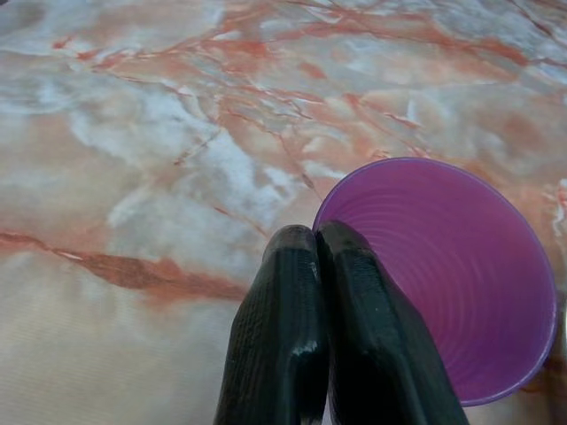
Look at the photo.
<question>At which pixel can you see the cup, and how far away, in centimetres?</question>
<answer><452, 283>, 14.3 cm</answer>
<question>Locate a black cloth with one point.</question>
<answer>Not visible</answer>
<question>Find the distance between the spot at pixel <522, 373> and the camera. Measure in centimetres. Number only.</question>
<answer>9.6</answer>
